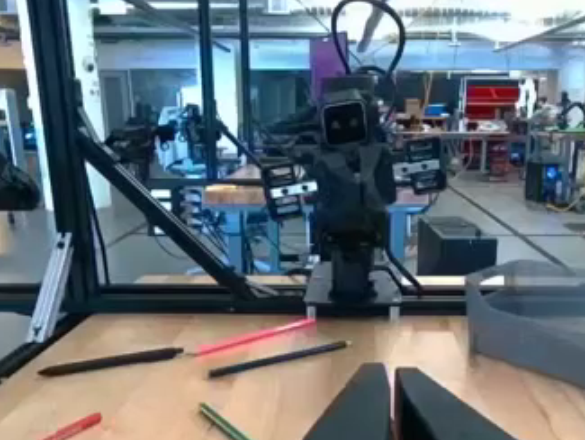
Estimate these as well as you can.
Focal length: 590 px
Prompt: gap between jaw tips and the green stick at (211, 413)? Report lengths in centimeters. Digits only.
Response: 43.2

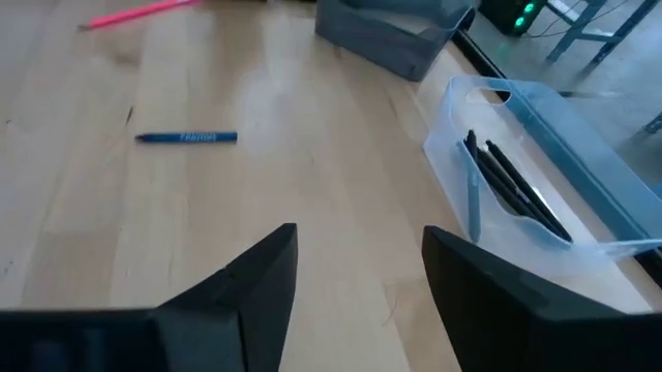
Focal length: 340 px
Prompt: gap between jaw tips and the blue crayon at (173, 137)? Report lengths in centimeters. Digits only.
Response: 25.7

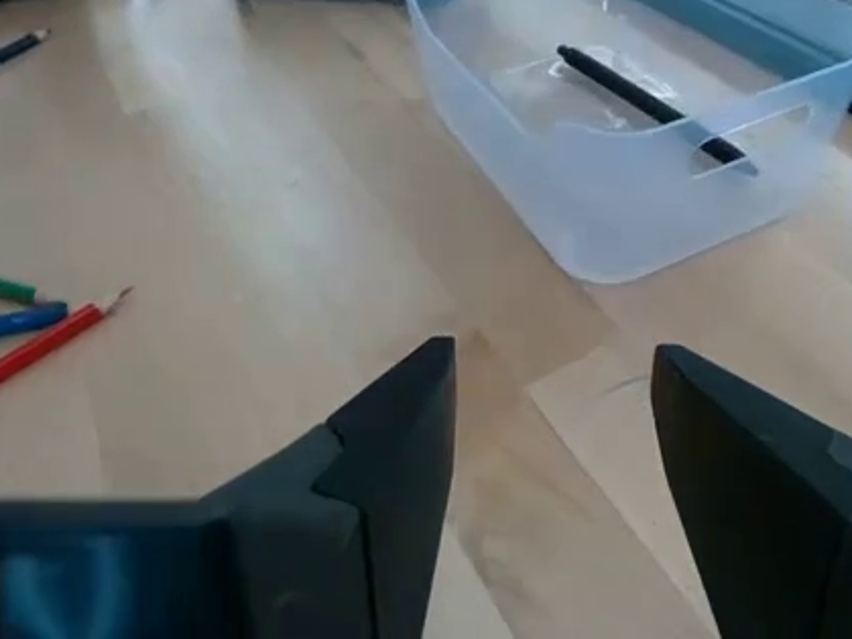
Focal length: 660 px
Prompt: gap between jaw tips and the green stick at (5, 289)? Report lengths in centimeters. Digits only.
Response: 28.0

